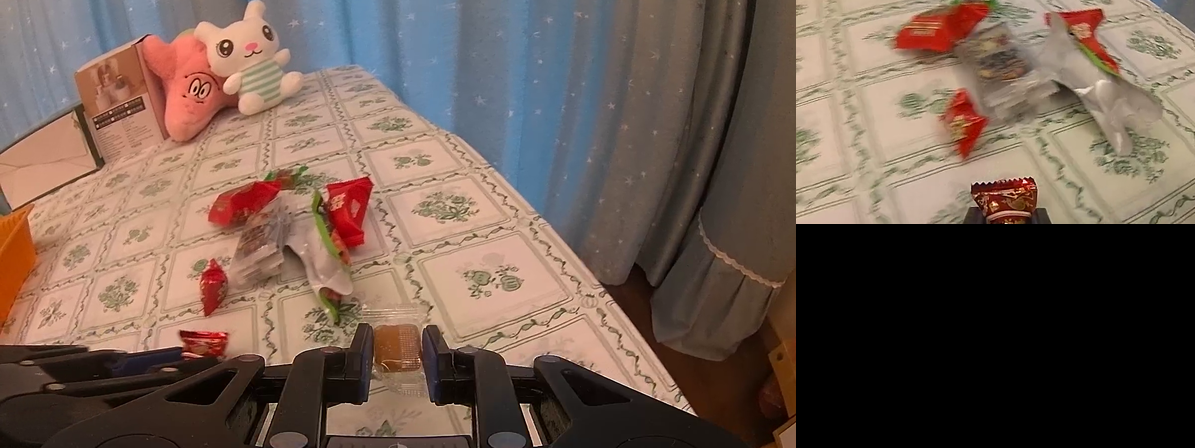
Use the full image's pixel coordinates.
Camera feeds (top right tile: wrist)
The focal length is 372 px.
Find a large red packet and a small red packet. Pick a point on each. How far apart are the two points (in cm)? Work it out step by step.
Large red packet: at (942, 28), depth ~ 25.1 cm
Small red packet: at (963, 122), depth ~ 20.2 cm
Difference across the image ~ 7.0 cm
Depth difference = 25.1 - 20.2 = 4.9 cm
Distance = sqrt(difference across the image**2 + depth difference**2) = sqrt(7.0**2 + 4.9**2) = 8.5 cm
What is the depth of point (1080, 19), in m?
0.267
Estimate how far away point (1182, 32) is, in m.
0.333
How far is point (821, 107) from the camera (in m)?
0.225
